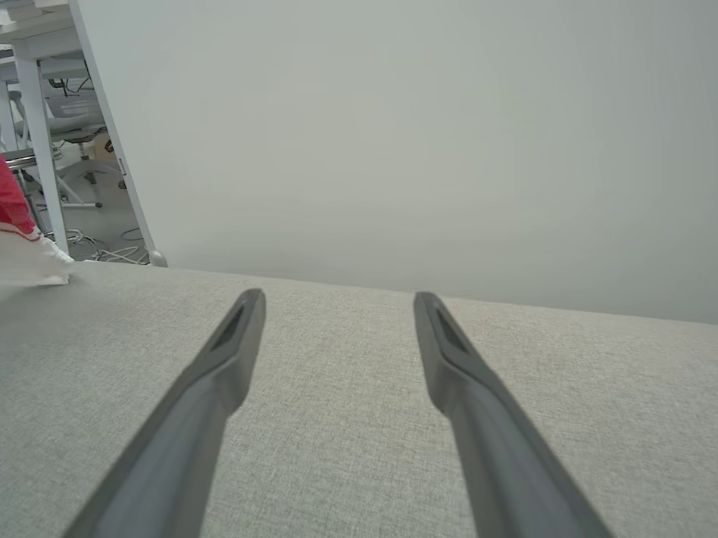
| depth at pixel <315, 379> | 27.6 centimeters. |
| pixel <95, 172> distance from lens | 237.3 centimeters. |
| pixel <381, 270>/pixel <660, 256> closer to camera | Pixel <660, 256>. |
